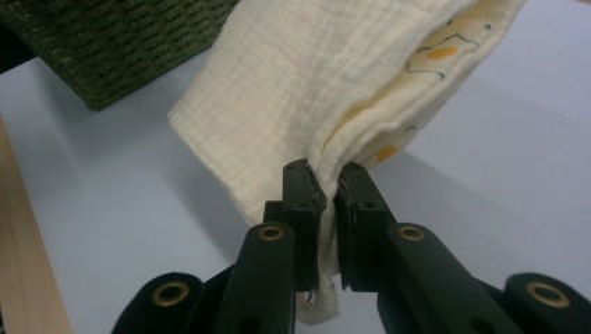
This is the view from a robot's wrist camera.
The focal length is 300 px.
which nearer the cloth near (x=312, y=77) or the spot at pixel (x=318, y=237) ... The spot at pixel (x=318, y=237).
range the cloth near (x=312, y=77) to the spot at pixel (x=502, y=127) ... 171 millimeters.
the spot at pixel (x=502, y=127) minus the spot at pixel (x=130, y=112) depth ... -76 millimeters.
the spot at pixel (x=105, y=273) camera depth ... 210 millimeters.
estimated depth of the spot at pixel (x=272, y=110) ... 146 millimeters.
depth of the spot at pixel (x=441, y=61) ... 109 millimeters.
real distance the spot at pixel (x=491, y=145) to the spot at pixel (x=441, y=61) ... 143 millimeters.
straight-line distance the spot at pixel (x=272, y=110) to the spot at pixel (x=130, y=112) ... 219 millimeters.
